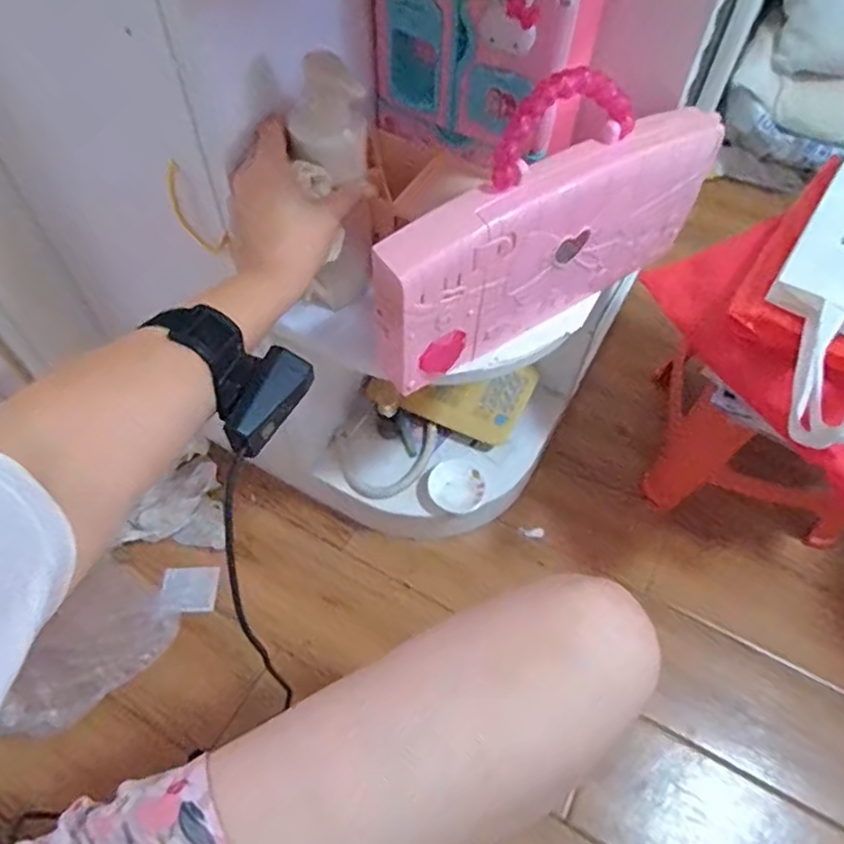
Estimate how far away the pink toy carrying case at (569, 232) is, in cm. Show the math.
Opposite edges: (401, 393), (691, 107)
True size ~ 33.8 cm
Size in pixels = sqrt((691 - 401)**2 + (393 - 107)**2) = 407 px
Focal length ~ 630 px
Distance from the camera = focal length * true size / size in pixels = 630 * 33.8 / 407 = 52.3 cm
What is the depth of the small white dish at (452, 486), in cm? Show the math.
Opposite edges: (426, 486), (486, 486)
True size ~ 8.0 cm
Size in pixels = 486 - 426 = 60 px
Distance from the camera = focal length * true size / size in pixels = 630 * 8.0 / 60 = 84.0 cm
